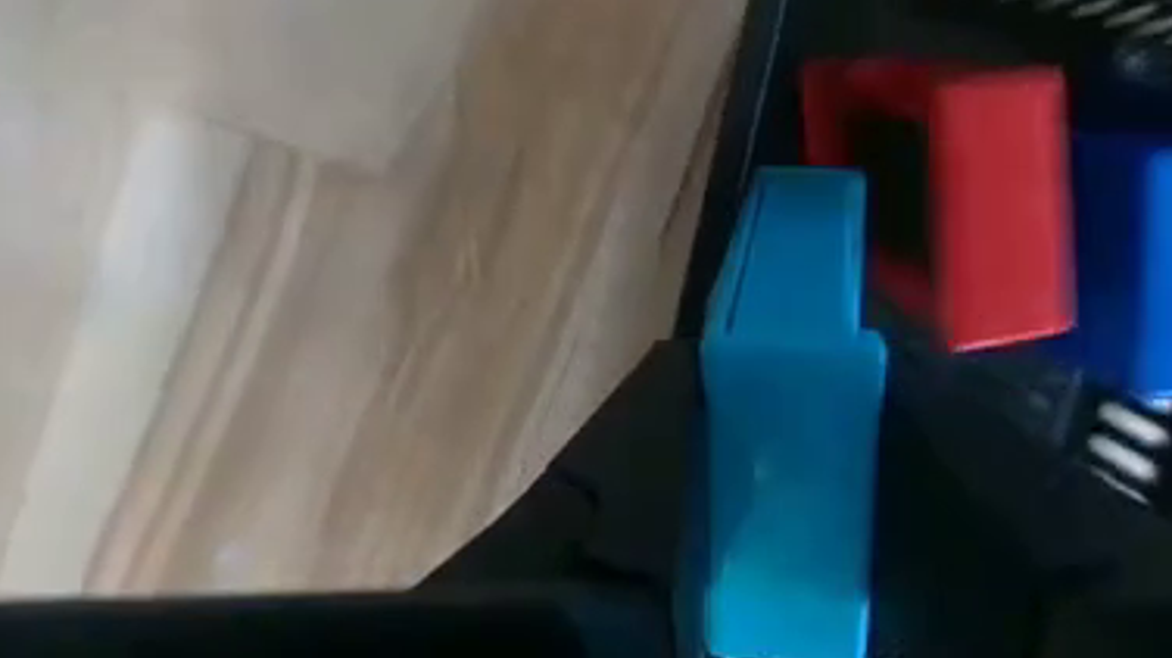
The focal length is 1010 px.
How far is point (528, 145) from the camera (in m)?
0.175
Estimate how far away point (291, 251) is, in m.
0.170
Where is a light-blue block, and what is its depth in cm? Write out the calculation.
Pixel: (793, 363)
Endpoints: (709, 416), (877, 416)
Span in the image = 877 - 709 = 168 px
Physical span ~ 1.5 cm
Distance = focal length * physical span / span in the image = 1010 * 1.5 / 168 = 9.0 cm
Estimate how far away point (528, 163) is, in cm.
17.5
